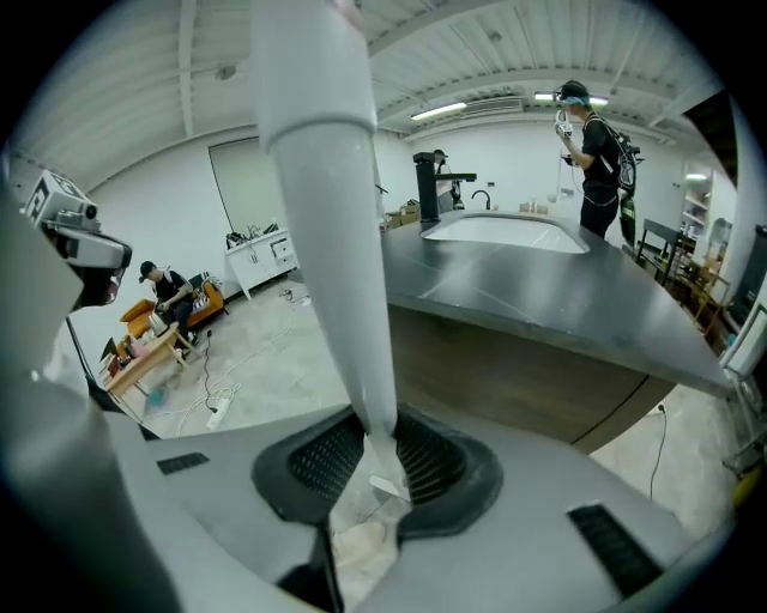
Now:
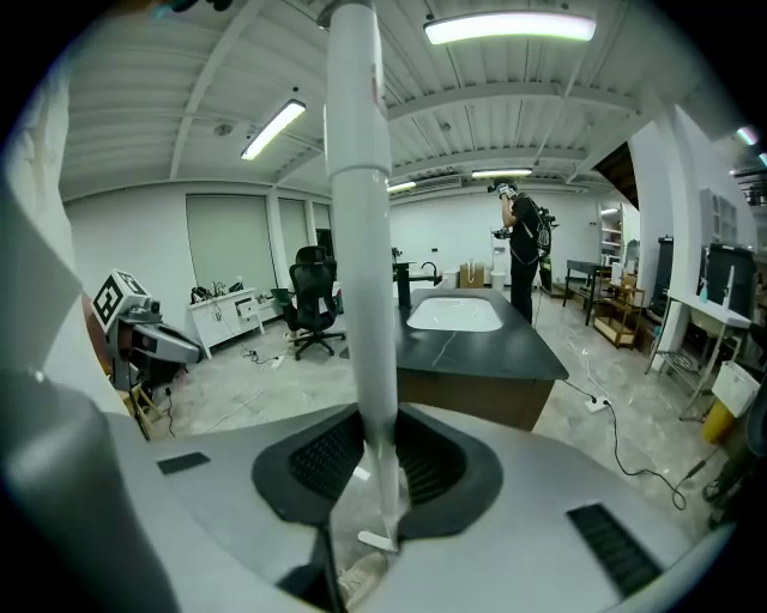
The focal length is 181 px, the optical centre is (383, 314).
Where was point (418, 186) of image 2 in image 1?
[470, 108]
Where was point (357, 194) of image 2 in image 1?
moved
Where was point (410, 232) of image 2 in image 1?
[462, 162]
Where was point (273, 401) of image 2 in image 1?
[298, 339]
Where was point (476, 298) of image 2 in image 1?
[541, 222]
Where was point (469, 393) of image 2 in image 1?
[514, 372]
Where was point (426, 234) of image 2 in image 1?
[481, 165]
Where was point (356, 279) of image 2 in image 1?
moved
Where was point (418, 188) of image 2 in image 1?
[470, 111]
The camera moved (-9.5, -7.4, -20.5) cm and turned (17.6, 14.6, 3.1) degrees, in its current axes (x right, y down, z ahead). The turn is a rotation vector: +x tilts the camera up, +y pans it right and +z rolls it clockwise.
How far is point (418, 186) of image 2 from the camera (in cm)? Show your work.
In image 1: (470, 108)
Lens distortion: too large to triangulate
Estimated depth: about 376.2 cm
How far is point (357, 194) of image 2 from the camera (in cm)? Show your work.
In image 1: it moved, so can't triangulate
Estimated depth: about 5.0 cm
